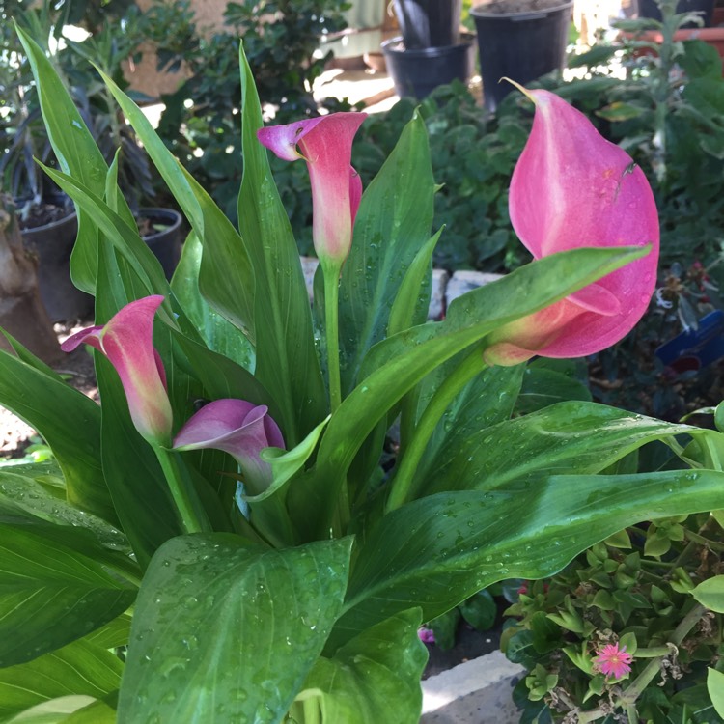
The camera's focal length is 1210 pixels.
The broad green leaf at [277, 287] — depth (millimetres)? 768 mm.
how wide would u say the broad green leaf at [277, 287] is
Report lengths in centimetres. 6.6 cm.
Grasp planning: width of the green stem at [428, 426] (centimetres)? 1.1 cm.
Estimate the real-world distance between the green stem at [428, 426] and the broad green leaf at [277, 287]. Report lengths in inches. 5.3 in.
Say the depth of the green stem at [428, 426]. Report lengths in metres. 0.721 m.
